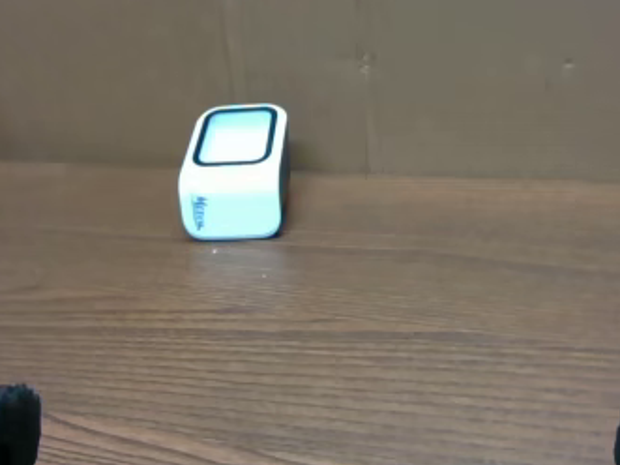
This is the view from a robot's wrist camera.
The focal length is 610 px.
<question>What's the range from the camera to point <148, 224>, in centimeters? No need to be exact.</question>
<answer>It's 59 centimeters away.</answer>
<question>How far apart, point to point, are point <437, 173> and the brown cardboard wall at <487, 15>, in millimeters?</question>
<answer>approx 165 millimeters</answer>
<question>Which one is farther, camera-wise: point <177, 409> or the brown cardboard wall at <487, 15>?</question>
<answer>The brown cardboard wall at <487, 15> sits farther back.</answer>
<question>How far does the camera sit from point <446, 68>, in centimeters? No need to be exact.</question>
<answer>Approximately 57 centimeters.</answer>
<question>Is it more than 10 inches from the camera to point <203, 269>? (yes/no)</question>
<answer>yes</answer>
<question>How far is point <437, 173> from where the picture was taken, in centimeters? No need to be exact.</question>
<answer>I'd estimate 63 centimeters.</answer>
